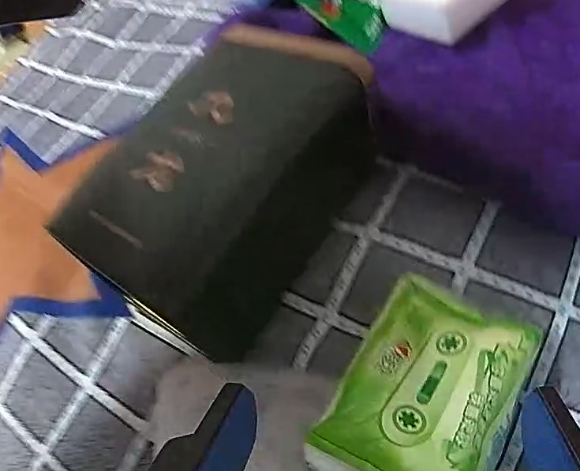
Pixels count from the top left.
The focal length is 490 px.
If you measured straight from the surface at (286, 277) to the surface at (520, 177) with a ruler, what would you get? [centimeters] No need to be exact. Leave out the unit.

10

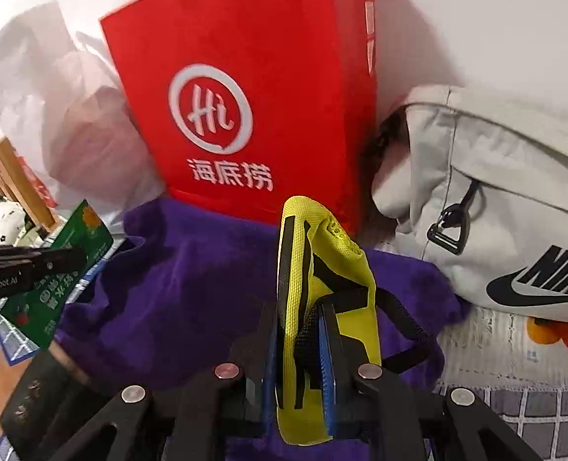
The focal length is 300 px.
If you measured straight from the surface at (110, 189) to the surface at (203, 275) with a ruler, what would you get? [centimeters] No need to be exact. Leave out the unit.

16

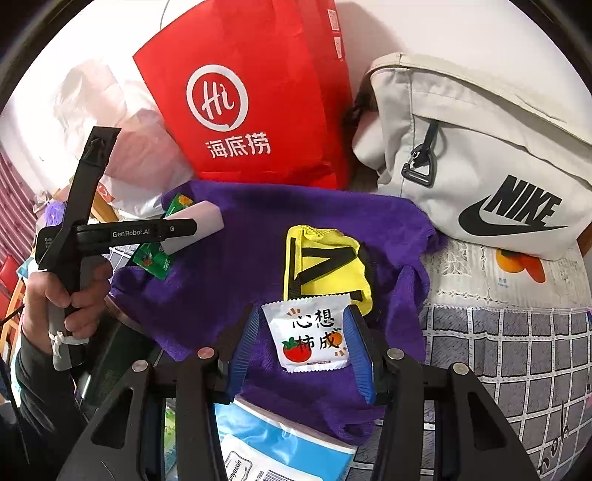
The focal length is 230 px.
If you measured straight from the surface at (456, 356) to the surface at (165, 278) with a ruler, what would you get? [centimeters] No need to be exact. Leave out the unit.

33

